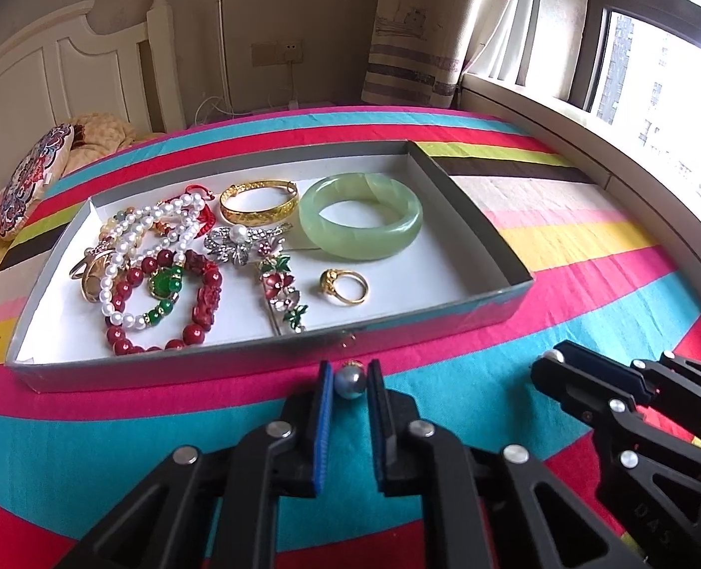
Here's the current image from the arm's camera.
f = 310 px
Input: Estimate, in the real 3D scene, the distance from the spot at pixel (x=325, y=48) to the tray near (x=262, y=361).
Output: 108.0 cm.
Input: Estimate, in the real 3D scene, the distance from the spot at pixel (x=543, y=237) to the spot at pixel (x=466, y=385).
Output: 15.5 cm.
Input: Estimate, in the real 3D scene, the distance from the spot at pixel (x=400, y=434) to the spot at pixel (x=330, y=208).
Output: 16.4 cm.
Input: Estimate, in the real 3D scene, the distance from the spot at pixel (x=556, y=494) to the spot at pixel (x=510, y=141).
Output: 45.8 cm.
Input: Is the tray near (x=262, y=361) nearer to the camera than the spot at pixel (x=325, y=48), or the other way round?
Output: The tray near (x=262, y=361).
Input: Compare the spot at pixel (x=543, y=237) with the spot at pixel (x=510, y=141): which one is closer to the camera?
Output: The spot at pixel (x=543, y=237).
